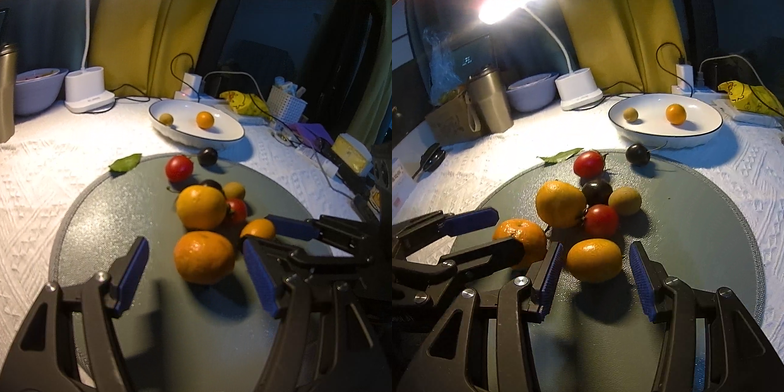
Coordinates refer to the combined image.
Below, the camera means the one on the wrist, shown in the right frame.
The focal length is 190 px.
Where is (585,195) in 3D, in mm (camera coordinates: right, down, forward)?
(-3, -1, 168)

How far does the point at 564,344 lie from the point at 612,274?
0.207ft

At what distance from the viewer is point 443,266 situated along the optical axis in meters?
0.069

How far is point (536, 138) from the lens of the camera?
1.064ft

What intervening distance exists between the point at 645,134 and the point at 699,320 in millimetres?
194

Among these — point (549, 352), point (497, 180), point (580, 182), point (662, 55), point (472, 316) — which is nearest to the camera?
point (472, 316)

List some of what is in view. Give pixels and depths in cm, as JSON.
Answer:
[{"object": "leaf", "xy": [559, 157], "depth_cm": 25.4}, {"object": "green fruit", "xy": [630, 115], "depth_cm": 26.7}, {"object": "small orange", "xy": [594, 260], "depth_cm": 10.8}, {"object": "steel tumbler", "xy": [490, 100], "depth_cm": 32.7}, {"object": "bowl", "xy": [531, 92], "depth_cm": 38.1}, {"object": "round grey mat", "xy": [704, 226], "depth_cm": 13.4}]

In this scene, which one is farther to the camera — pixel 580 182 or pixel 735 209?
pixel 580 182

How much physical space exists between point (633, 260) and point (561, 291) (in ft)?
0.199

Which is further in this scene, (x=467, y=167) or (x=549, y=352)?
(x=467, y=167)

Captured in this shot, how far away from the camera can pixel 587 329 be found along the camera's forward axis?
103 mm

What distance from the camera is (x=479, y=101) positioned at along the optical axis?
322 mm

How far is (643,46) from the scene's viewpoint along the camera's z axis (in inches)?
12.01

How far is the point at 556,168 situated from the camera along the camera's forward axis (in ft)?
0.779

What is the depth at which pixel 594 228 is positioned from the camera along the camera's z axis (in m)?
0.138

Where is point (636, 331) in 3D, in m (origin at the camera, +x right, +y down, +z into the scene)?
(0.030, 0.089, 0.095)

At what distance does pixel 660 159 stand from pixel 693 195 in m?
0.067

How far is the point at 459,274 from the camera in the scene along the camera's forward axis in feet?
0.244
